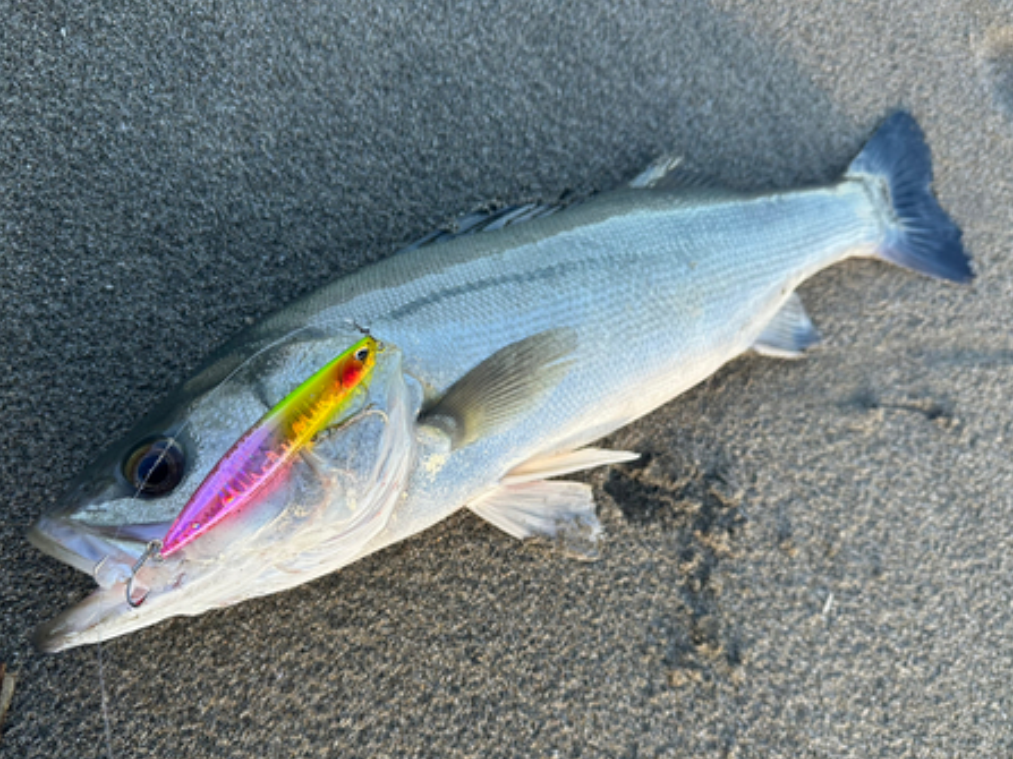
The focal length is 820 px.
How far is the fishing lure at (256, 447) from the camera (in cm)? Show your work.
Opposite edges: (158, 550), (380, 343)
Actual size ≈ 11.1 cm
Size in pixels = sqrt((380 - 158)^2 + (550 - 343)^2) = 304 px
Depth = focal length * actual size / size in pixels = 820 * 11.1 / 304 = 29.9 cm
